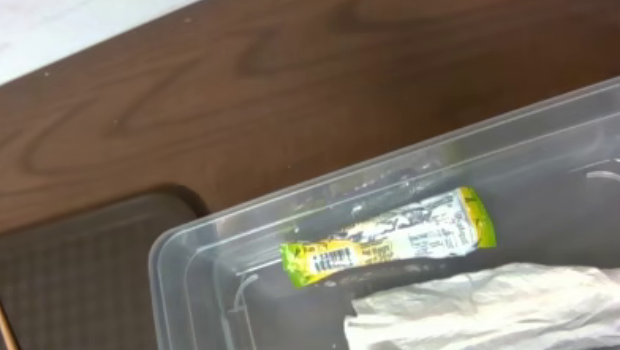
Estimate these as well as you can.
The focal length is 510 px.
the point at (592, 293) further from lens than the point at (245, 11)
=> no
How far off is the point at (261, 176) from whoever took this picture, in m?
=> roughly 0.421 m
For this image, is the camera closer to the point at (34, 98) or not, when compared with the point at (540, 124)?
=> no
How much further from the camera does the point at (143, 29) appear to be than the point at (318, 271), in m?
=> roughly 0.159 m
